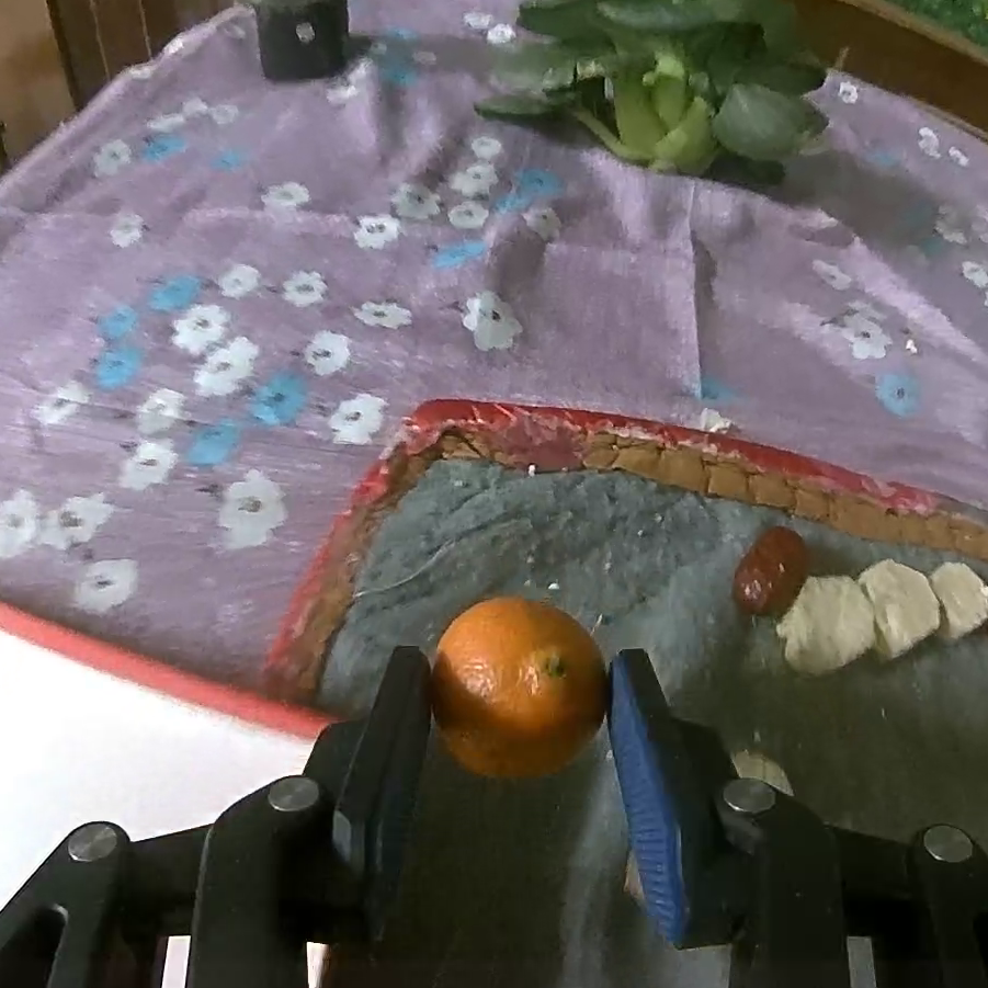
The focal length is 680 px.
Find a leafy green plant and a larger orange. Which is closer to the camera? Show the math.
Leafy green plant: at (685, 68), depth ~ 26.5 cm
Larger orange: at (521, 692), depth ~ 11.0 cm
Depths: 11.0 < 26.5
Closer: larger orange
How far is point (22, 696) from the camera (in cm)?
15.1
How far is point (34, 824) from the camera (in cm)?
13.2
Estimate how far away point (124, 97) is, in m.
0.321
